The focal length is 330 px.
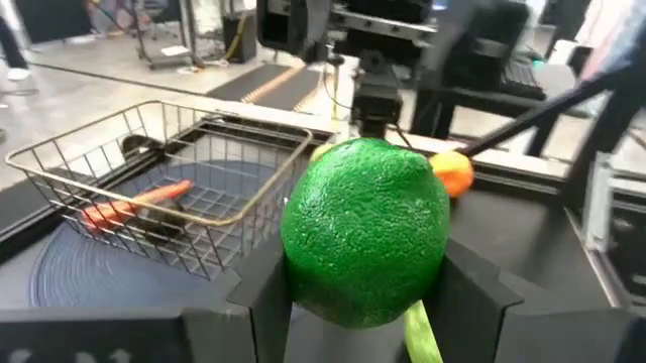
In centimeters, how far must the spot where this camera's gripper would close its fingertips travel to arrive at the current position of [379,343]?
26.5

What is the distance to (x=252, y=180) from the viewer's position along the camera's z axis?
555 mm

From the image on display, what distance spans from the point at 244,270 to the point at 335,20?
0.21 m

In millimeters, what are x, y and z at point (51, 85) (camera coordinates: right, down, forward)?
(-2615, -949, 3086)

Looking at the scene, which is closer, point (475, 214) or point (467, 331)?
point (467, 331)

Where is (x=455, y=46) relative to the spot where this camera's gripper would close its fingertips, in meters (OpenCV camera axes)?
(0.081, -0.116, 0.118)

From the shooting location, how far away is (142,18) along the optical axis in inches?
146.62

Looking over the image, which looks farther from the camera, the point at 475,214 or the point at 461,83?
the point at 475,214

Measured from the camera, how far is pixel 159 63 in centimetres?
354.1

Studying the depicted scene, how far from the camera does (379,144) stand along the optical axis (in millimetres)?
86

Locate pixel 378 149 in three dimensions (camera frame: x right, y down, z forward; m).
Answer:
(0.013, -0.009, 0.083)

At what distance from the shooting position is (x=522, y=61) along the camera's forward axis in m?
1.06

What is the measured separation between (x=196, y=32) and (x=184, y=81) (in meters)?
0.85

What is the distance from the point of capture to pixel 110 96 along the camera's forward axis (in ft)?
9.71

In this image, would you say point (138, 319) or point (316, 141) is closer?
point (138, 319)

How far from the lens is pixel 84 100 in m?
2.85

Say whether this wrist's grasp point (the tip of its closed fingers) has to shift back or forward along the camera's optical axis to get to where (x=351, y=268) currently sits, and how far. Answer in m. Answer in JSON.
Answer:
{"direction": "back", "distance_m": 0.032}

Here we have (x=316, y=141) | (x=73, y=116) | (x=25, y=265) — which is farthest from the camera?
(x=73, y=116)

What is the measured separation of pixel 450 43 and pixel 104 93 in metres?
3.58

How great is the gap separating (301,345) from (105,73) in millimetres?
4045

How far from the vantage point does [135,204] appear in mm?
296

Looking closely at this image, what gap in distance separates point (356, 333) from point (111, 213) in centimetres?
34.8

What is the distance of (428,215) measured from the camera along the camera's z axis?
8.0cm

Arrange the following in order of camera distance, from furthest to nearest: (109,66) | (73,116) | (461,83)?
(109,66)
(73,116)
(461,83)

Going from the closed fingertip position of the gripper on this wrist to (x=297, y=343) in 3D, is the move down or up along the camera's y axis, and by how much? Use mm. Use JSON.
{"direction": "down", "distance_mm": 139}

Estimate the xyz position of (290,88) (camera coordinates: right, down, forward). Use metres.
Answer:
(-0.358, -0.968, 3.281)

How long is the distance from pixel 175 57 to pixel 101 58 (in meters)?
0.92
